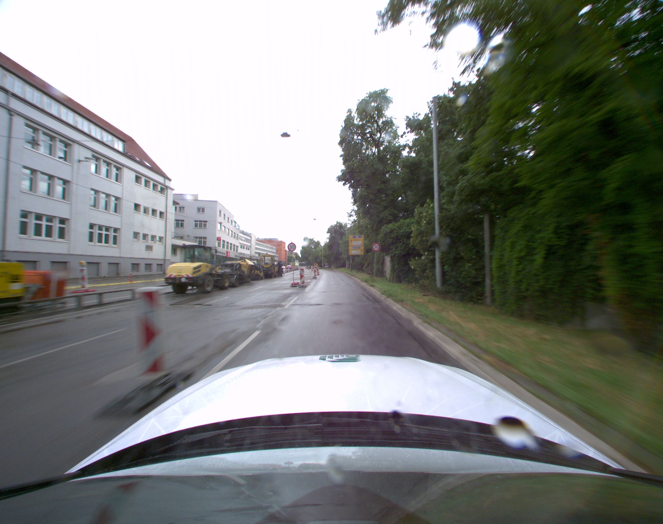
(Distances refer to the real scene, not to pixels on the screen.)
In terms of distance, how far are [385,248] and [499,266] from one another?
942cm

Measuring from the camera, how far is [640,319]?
5441 mm

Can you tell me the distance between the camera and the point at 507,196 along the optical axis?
11.1 m

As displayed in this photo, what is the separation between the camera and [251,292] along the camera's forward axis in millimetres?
13501

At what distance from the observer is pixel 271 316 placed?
717 centimetres

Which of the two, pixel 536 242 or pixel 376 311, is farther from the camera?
pixel 536 242

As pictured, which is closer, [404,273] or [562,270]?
[562,270]

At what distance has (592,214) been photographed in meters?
6.00

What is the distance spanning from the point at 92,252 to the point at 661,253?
39.5m

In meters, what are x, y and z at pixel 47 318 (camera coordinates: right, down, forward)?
(-8.46, 1.66, 7.26)

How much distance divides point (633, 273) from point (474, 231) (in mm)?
7674

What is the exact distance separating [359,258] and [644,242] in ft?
136

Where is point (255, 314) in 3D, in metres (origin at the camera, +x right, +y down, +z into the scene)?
(-2.46, 1.60, 7.53)

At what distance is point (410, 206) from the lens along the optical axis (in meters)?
22.5

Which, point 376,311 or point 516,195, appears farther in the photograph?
point 516,195

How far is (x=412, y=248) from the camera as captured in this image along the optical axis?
52.9 ft

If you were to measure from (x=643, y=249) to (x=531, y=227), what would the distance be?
4.19 metres

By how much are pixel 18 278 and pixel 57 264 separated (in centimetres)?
2387

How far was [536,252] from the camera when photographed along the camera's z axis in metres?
8.44

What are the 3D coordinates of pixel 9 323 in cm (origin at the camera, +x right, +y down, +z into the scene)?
(-885, 168, 673)

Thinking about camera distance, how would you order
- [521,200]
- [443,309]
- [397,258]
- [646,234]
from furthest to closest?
[397,258], [521,200], [443,309], [646,234]

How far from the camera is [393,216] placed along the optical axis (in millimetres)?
27899

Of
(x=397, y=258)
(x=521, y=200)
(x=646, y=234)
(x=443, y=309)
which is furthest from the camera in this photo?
(x=397, y=258)
